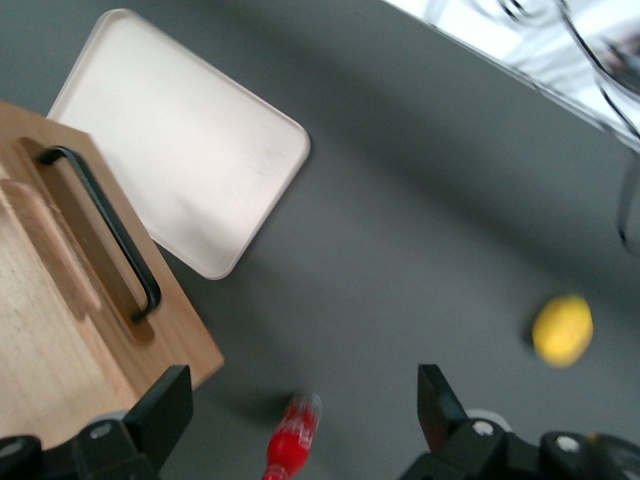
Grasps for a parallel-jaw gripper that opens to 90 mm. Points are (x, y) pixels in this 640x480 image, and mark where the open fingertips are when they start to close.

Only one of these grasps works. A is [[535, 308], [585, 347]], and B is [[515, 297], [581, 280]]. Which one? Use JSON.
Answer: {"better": "A", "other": "misses"}

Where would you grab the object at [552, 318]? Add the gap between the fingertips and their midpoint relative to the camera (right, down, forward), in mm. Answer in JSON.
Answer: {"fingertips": [[532, 307], [586, 349]], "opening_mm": 88, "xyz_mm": [311, 117, 506]}

